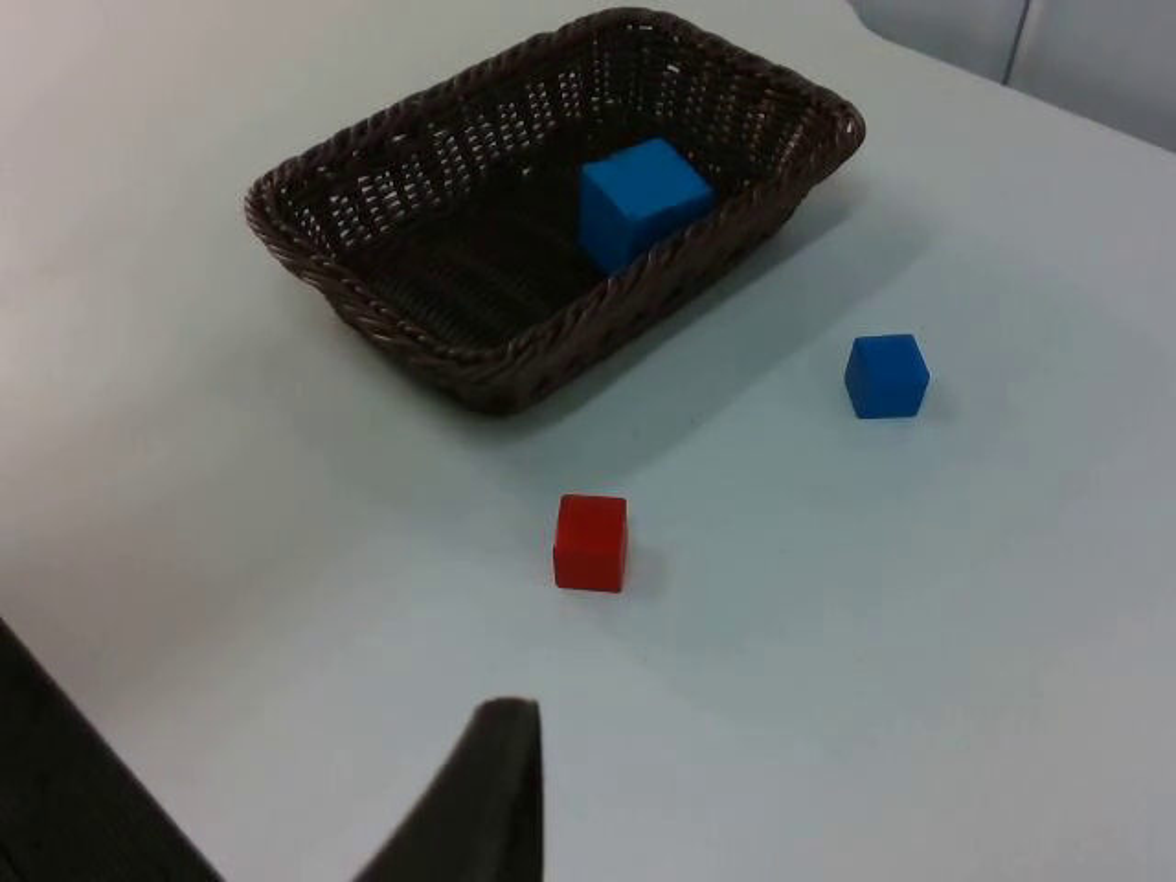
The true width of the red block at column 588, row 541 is 3.0 centimetres.
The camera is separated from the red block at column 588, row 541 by 46.1 centimetres.
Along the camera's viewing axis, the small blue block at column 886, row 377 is 52.8 centimetres out.
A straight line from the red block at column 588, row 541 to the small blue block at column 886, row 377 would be 17.1 centimetres long.
